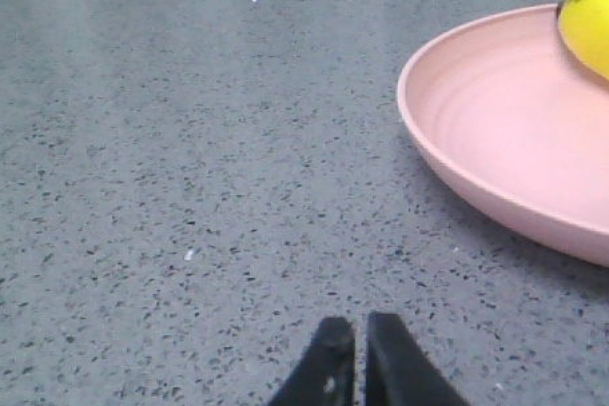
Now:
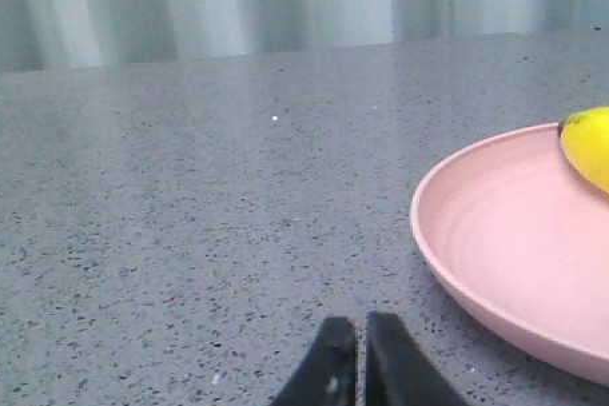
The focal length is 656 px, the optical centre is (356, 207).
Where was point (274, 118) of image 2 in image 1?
[253, 0]
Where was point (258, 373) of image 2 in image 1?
[234, 250]
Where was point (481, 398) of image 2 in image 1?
[464, 276]
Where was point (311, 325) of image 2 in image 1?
[290, 205]
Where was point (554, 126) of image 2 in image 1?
[552, 7]
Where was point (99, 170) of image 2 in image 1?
[65, 48]
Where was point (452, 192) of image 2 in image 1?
[441, 74]
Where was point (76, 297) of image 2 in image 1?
[41, 173]
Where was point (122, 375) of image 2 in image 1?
[90, 250]
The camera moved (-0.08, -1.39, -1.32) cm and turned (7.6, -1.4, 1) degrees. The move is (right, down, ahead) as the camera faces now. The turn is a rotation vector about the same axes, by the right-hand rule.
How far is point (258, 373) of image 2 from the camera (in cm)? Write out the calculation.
Match in image 1: (234, 250)
Lens distortion: small
Without the rotation = (234, 250) rotated by (-7.6, 1.4, -1) degrees = (250, 340)
Shift in y = 340 − 373 = -33 px
Pixels from centre = 340 − 207 = 133 px
Depth = (focal length × move down − pixels from centre × move ahead) ÷ shift = (656 × (-1.39) − 133 × (-1.32)) ÷ (-33) = (-911.84 − (-175.56)) ÷ (-33) = -736.28 ÷ (-33) = 22.3 cm
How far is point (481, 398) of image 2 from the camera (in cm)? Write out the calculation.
Match in image 1: (464, 276)
Lens distortion: small
Without the rotation = (464, 276) rotated by (-7.6, 1.4, -1) degrees = (485, 364)
Shift in y = 364 − 398 = -34 px
Pixels from centre = 364 − 207 = 157 px
Depth = (focal length × move down − pixels from centre × move ahead) ÷ shift = (656 × (-1.39) − 157 × (-1.32)) ÷ (-34) = (-911.84 − (-207.24)) ÷ (-34) = -704.6 ÷ (-34) = 20.7 cm
